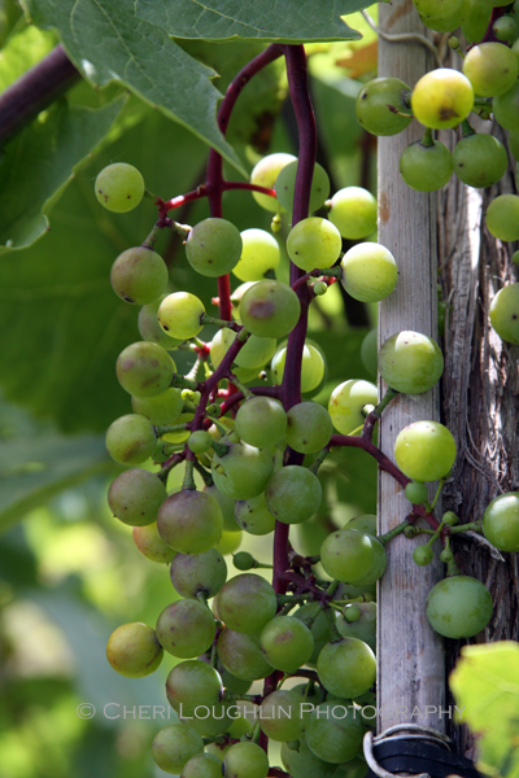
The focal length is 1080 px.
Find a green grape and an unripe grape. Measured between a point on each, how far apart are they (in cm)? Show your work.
Green grape: at (458, 607), depth: about 22.2 cm
Unripe grape: at (410, 362), depth: about 24.0 cm
Offset in the image plane: about 5.2 cm
Depth offset = 24.0 - 22.2 = 1.8 cm
Straight-line distance = sqrt(offset in the image plane^2 + depth offset^2) = sqrt(5.2^2 + 1.8^2) = 5.5 cm
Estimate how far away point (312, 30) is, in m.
0.247
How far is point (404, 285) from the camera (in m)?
0.255
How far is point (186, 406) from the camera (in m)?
0.260
